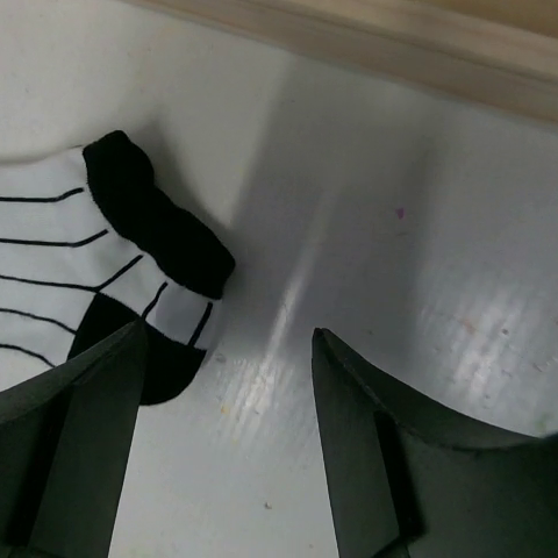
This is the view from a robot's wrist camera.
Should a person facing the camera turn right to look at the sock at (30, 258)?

yes

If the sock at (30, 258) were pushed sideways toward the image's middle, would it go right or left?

right

